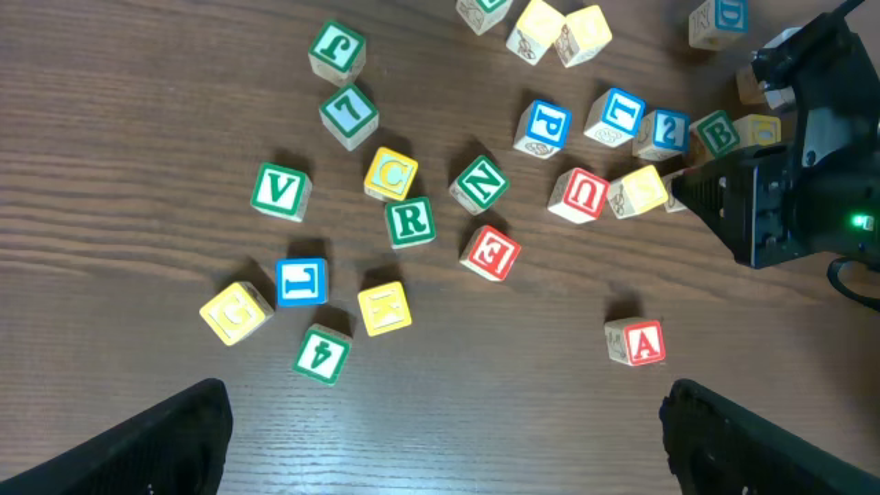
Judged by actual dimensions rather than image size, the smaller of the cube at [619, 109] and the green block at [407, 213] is the green block.
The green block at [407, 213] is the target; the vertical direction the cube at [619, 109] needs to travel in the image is down.
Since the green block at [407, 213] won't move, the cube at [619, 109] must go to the left in the image to meet it.
